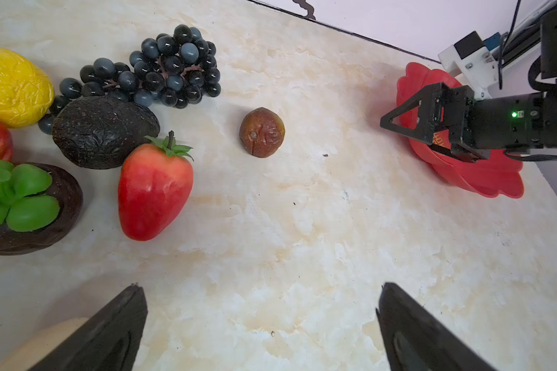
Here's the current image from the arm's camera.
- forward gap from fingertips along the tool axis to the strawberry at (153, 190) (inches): 4
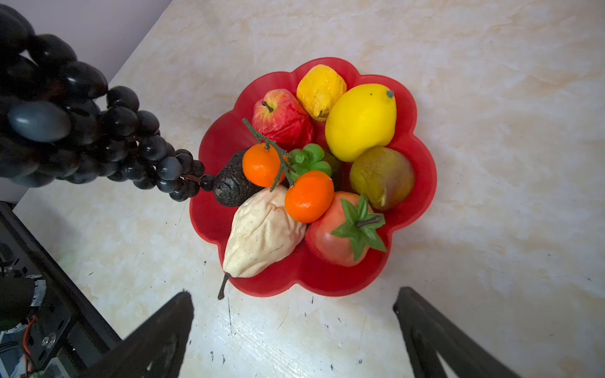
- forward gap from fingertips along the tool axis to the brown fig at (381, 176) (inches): 4
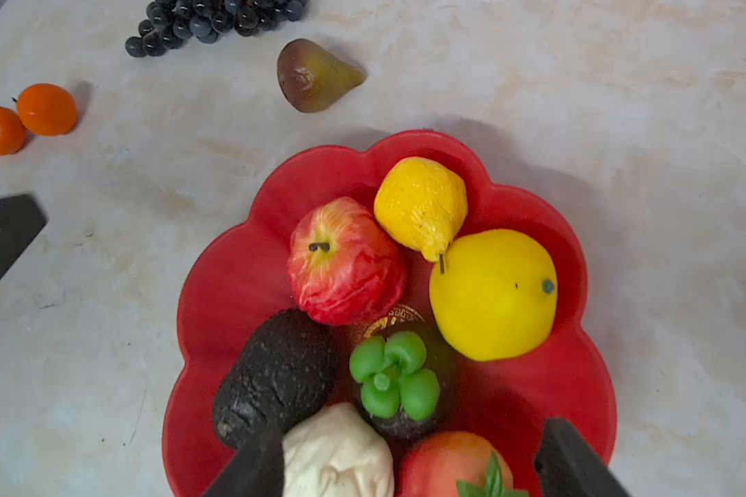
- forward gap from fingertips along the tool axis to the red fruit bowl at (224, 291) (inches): 7
